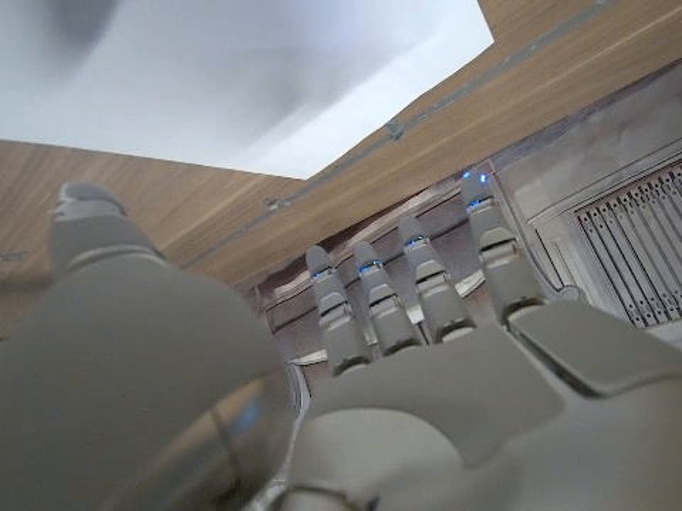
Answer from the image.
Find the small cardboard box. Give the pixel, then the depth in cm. not in the image
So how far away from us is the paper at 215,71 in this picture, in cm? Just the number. 18.1
